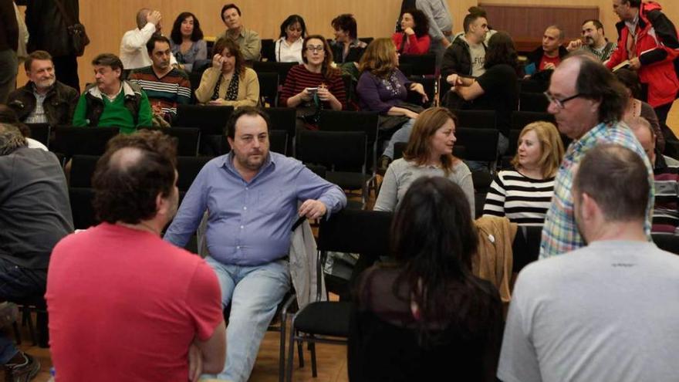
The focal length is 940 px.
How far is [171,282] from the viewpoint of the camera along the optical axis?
2.27 m

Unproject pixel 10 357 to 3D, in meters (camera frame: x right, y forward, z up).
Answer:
(-1.48, 4.22, -0.75)

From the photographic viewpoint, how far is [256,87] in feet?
27.0

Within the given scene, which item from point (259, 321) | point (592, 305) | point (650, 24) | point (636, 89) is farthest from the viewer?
point (650, 24)

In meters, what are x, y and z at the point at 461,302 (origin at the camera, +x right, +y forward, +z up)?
(0.30, 2.33, -0.28)

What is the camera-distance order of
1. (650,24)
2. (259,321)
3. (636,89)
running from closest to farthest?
(259,321) → (636,89) → (650,24)

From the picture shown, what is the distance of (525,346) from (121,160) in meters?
1.09

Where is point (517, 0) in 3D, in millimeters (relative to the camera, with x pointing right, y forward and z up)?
(2660, 14078, 2850)

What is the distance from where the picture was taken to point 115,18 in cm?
1364

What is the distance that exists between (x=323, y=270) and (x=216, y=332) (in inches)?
90.2

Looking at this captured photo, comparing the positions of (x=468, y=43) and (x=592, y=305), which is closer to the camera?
(x=592, y=305)

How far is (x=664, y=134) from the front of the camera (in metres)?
7.14

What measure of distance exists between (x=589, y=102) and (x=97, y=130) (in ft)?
15.2

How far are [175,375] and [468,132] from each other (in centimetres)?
488

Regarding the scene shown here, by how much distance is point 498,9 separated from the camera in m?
13.9

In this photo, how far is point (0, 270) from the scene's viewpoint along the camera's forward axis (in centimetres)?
425

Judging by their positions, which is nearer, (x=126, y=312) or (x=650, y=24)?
(x=126, y=312)

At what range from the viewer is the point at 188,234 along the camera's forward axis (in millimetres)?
4441

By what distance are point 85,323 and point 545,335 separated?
1.11 metres

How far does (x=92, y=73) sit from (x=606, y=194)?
12149 millimetres

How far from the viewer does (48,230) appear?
4.30 m

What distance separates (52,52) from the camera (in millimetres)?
9453

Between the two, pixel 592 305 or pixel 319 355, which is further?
pixel 319 355
